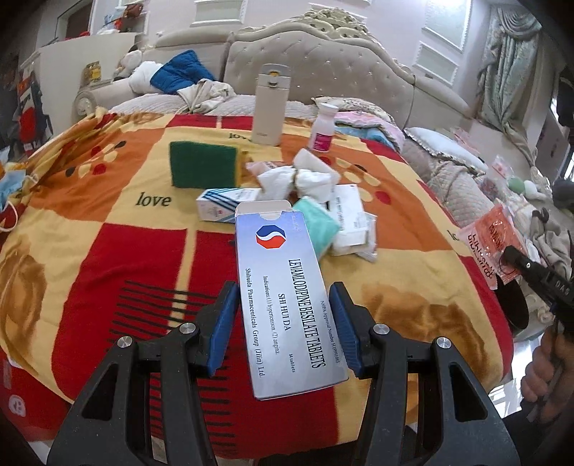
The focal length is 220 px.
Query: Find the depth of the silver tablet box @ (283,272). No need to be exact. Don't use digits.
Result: Five inches.
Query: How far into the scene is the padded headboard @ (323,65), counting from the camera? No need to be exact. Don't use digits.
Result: Forty-seven inches.
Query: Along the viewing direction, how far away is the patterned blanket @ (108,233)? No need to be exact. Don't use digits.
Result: Eight inches.
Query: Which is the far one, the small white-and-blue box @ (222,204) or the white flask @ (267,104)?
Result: The white flask.
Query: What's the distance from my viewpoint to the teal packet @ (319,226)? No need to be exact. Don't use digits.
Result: Eight inches.
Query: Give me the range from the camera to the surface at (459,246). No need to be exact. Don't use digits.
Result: Twelve inches.
